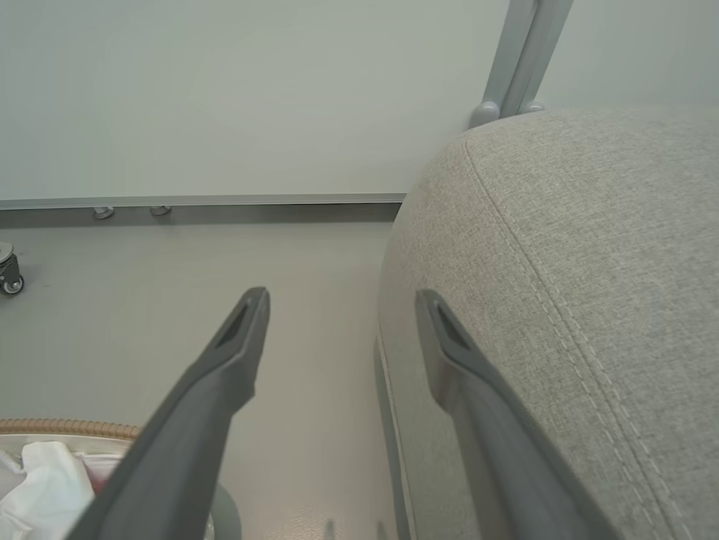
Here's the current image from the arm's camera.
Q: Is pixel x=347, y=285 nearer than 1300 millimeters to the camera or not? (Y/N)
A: Y
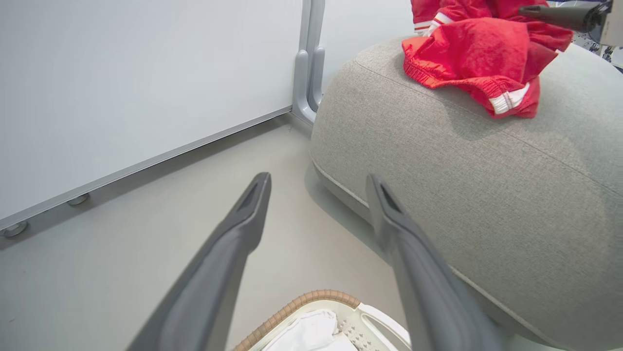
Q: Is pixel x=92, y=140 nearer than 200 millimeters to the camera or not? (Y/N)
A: N
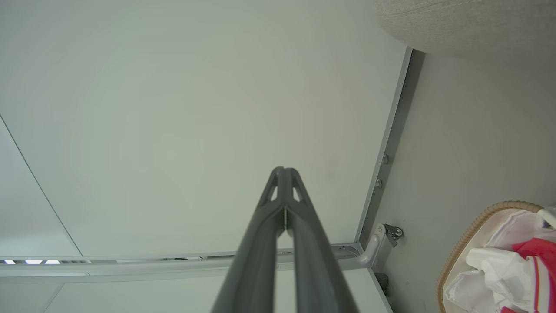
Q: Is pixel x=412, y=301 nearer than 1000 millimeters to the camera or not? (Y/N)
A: Y
